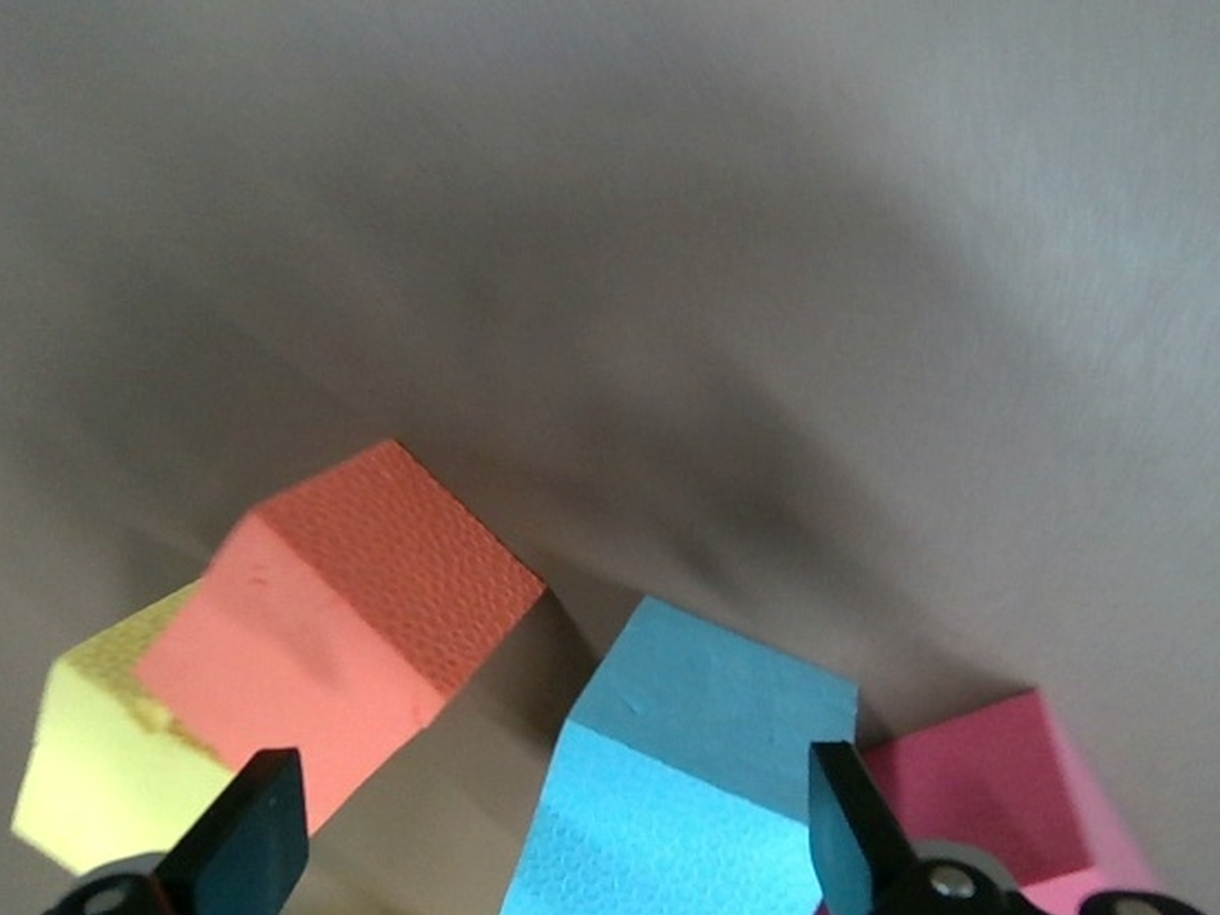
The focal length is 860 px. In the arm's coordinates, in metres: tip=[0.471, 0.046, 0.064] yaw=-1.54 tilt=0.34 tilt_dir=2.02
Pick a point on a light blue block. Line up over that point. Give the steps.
Light blue block: at (677, 814)
Spot straight below the gripper: (567, 742)
Error right in the image: about 0.023 m
Error up in the image: about -0.011 m
Image right, in the arm's axes = (cos(yaw), sin(yaw)) = (cos(-1.54), sin(-1.54)) = (0.031, -1.000)
Image up, in the arm's axes = (-sin(yaw), cos(yaw)) = (1.000, 0.031)
Move = error right * image right + error up * image up = 0.023 * (0.031, -1.000) + (-0.011) * (1.000, 0.031) = (-0.010, -0.023) m
New position = tip + move = (0.471, 0.046) + (-0.010, -0.023) = (0.461, 0.023) m
Length of the move = sqrt((-0.010)^2 + (-0.023)^2) = 0.025 m
Lined up before moving (within 0.02 m)? 0.025 >= 0.02, so no
